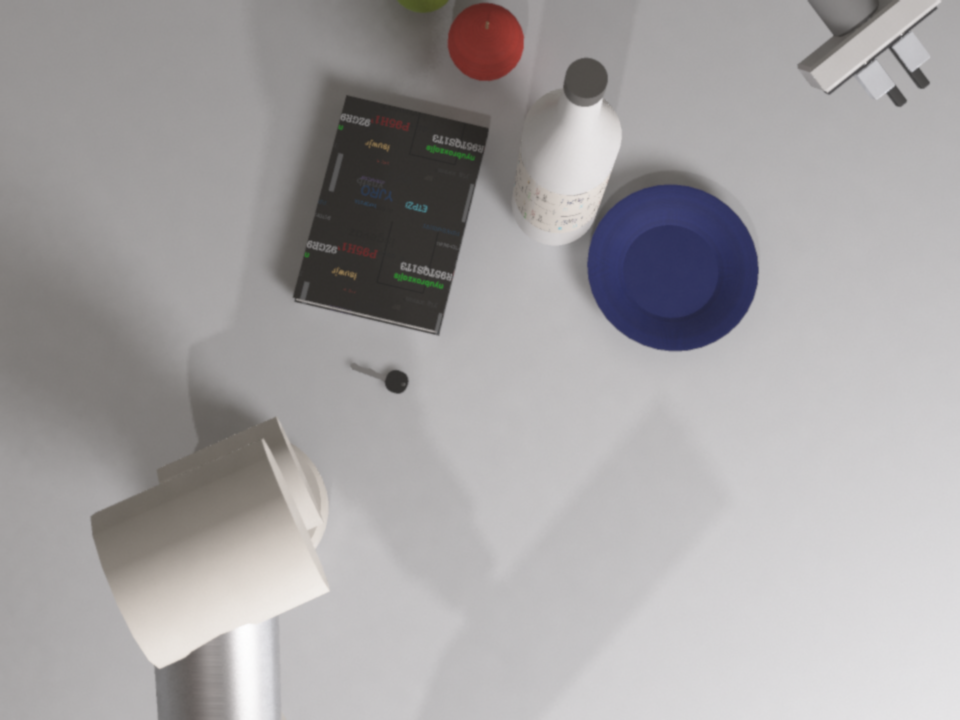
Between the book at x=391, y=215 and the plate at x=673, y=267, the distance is 0.8 ft.
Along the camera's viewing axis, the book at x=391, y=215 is 4.4 ft out.
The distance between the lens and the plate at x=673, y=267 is 4.4 ft.
